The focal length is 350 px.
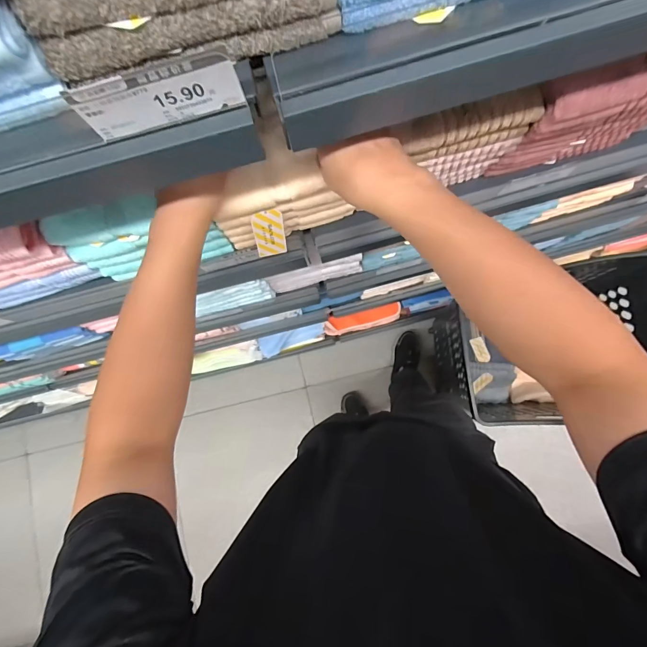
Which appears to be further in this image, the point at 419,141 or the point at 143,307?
the point at 419,141

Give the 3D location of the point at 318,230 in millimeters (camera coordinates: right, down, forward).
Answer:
(-7, -137, 523)

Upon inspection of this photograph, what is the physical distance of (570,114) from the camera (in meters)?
0.354

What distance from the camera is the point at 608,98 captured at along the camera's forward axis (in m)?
0.348

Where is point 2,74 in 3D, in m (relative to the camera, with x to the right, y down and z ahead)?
(-0.197, -0.152, 0.218)

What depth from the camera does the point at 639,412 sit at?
23.5cm

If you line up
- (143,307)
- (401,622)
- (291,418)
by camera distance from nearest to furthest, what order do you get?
(401,622), (143,307), (291,418)

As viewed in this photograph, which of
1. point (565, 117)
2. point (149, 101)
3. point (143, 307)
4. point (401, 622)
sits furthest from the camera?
point (565, 117)

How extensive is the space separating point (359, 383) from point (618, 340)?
135.3 centimetres

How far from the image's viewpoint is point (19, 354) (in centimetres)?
76.8

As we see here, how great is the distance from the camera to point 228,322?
83.1cm

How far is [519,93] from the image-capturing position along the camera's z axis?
1.148ft

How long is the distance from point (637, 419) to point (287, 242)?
1.371 feet

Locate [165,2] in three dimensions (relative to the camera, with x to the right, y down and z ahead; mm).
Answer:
(-89, -181, 201)

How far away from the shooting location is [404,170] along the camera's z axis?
29.0cm

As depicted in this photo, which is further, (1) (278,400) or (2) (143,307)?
(1) (278,400)

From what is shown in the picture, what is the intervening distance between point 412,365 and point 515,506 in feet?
3.793

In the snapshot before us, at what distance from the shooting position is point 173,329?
34.0 centimetres

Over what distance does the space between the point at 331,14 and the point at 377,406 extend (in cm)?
145.8

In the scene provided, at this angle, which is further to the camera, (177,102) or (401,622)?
(177,102)

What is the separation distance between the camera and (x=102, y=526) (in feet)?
0.801

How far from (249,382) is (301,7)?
152.3 centimetres

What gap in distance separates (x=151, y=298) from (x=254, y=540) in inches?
9.47
